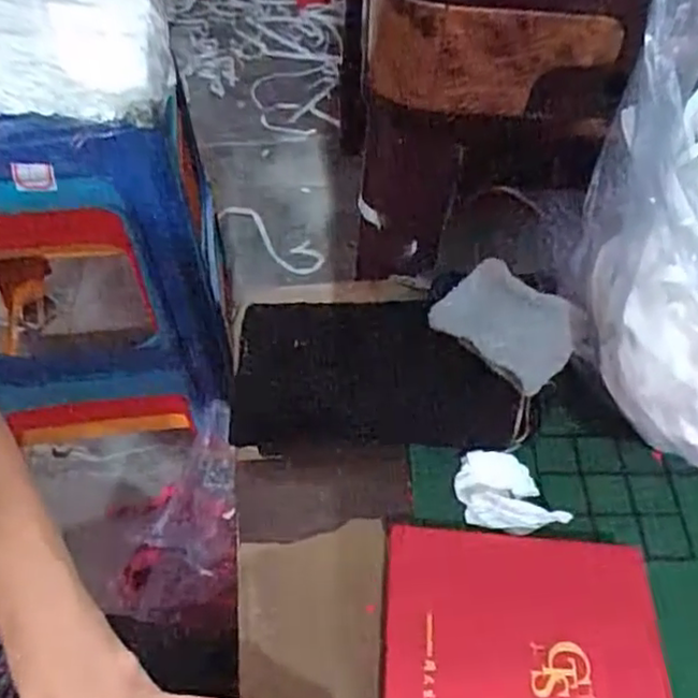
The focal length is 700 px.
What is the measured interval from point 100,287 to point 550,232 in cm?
76.0

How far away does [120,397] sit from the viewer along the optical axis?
0.845m

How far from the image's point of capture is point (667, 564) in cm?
42.6

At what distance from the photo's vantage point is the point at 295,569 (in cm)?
40.6

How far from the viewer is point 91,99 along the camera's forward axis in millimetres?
593

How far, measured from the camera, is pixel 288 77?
1486mm

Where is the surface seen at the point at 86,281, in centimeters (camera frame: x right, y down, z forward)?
(-39.8, -10.2, 106.4)

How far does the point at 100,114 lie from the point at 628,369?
19.09 inches

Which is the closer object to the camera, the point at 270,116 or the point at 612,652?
the point at 612,652

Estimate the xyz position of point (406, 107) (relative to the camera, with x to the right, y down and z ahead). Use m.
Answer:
(0.037, -0.154, 0.447)

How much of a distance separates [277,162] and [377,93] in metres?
0.991

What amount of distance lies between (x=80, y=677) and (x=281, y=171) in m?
1.160

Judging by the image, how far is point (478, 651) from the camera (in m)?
0.361

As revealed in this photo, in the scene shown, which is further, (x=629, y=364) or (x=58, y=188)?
(x=58, y=188)

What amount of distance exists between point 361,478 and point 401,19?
0.274 m

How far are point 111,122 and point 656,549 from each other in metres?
0.541

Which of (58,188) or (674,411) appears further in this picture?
(58,188)

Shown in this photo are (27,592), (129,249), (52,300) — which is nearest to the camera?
(27,592)

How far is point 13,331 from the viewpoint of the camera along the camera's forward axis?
3.599 feet

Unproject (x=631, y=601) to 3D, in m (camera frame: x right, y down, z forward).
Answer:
(0.152, 0.136, 0.377)

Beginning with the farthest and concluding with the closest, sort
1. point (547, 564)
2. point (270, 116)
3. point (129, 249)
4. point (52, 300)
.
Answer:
1. point (270, 116)
2. point (52, 300)
3. point (129, 249)
4. point (547, 564)

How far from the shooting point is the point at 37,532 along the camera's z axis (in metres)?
0.357

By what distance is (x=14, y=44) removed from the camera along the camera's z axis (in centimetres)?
62.3
